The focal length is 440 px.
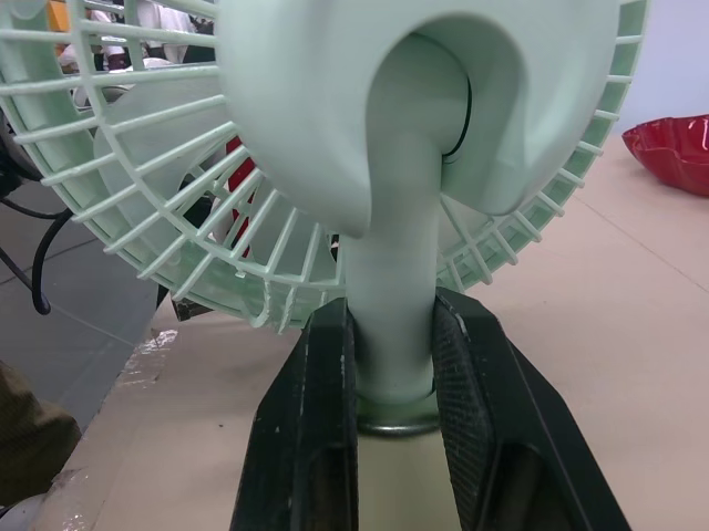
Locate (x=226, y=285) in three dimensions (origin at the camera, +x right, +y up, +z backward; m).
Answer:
(-0.032, -0.005, -0.107)

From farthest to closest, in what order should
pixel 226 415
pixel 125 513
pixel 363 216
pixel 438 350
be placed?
pixel 226 415
pixel 125 513
pixel 438 350
pixel 363 216

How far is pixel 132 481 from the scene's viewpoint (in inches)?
7.62

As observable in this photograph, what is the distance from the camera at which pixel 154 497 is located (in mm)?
186

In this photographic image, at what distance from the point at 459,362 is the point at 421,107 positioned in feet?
0.13

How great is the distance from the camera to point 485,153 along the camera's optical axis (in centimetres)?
6.7

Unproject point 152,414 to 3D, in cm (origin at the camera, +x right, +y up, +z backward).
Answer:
(-11.0, -7.9, -23.0)

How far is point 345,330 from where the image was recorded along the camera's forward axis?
0.07 metres

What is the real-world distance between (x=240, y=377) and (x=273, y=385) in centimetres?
19.5

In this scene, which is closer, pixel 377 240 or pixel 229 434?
pixel 377 240

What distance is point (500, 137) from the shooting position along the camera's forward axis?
0.206 feet

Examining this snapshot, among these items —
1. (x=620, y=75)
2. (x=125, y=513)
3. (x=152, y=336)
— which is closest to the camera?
(x=620, y=75)

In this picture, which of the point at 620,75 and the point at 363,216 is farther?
the point at 620,75

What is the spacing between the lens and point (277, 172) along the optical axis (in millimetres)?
63

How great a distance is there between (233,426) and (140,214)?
15.5 cm

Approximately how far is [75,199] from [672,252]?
390 millimetres

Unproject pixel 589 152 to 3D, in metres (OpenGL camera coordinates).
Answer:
(0.060, 0.029, -0.111)

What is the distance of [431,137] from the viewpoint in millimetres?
71

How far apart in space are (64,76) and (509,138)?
0.09 metres

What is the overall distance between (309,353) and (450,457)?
0.099 ft

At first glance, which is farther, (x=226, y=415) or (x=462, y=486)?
(x=226, y=415)

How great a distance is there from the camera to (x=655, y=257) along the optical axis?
13.05 inches

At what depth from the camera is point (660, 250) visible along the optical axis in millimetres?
339
